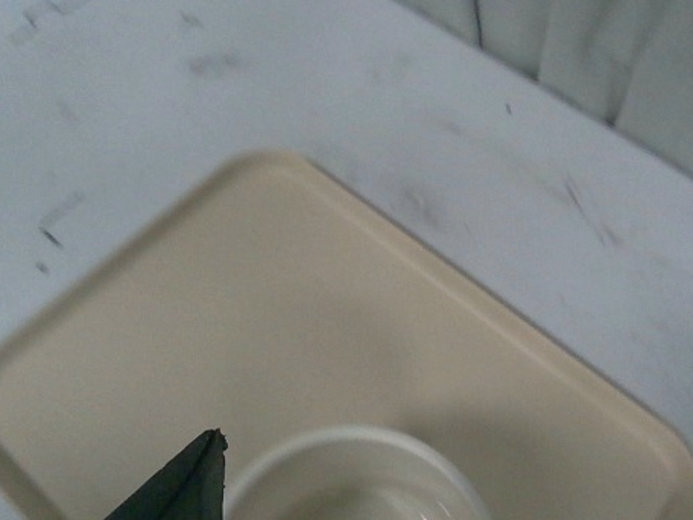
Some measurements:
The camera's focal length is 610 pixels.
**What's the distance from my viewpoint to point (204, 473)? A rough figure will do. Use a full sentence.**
Looking through the camera, point (204, 473) is about 9 cm away.

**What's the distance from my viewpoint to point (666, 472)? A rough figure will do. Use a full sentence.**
Looking through the camera, point (666, 472) is about 27 cm away.

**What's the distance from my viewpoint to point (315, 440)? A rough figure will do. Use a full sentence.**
Looking through the camera, point (315, 440) is about 20 cm away.

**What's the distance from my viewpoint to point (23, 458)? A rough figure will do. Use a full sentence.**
Looking through the camera, point (23, 458) is about 29 cm away.

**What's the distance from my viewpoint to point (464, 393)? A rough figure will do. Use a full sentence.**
Looking through the camera, point (464, 393) is about 30 cm away.

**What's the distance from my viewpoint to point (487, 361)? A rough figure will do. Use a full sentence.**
Looking through the camera, point (487, 361) is about 30 cm away.

